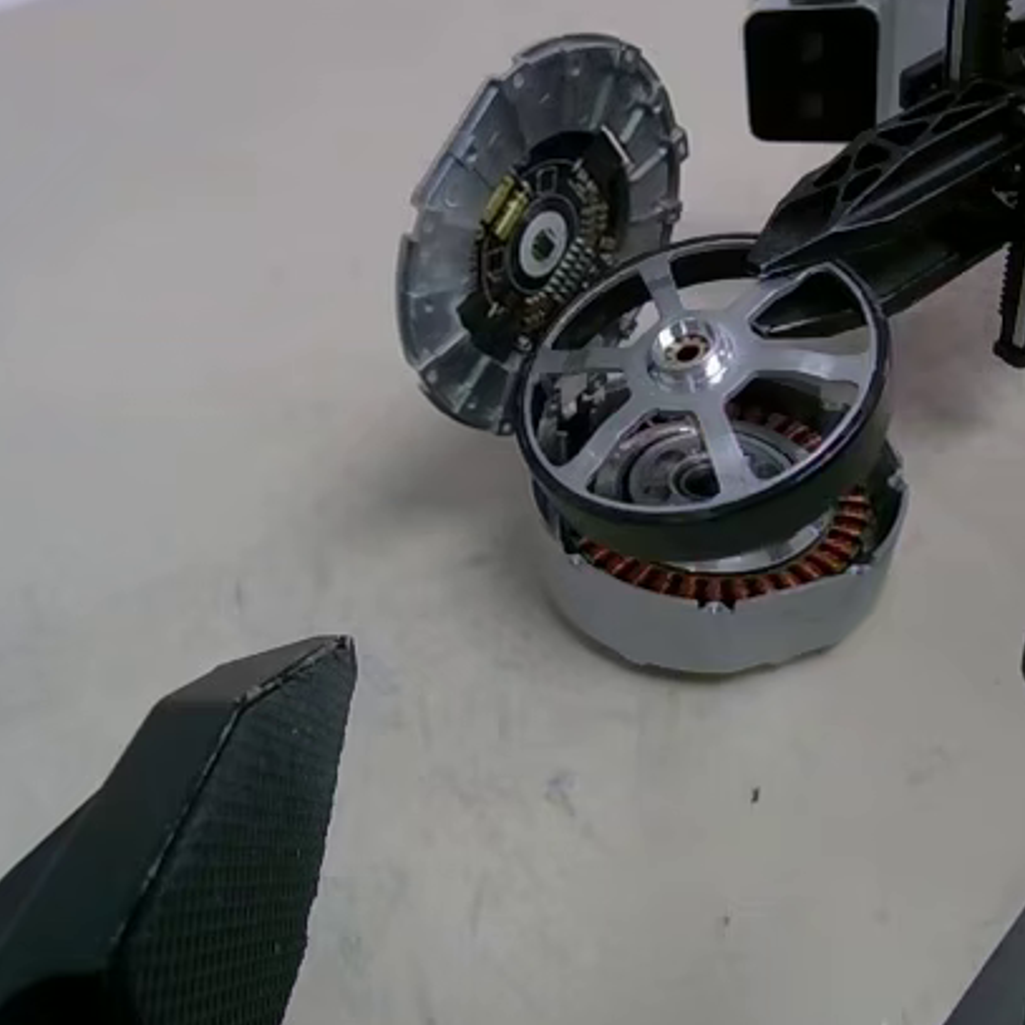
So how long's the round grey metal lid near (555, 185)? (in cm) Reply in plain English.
The object referred to as the round grey metal lid near (555, 185) is roughly 8.0 cm long.

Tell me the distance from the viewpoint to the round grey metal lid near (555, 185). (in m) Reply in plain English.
The camera sees the round grey metal lid near (555, 185) at a depth of 0.209 m.

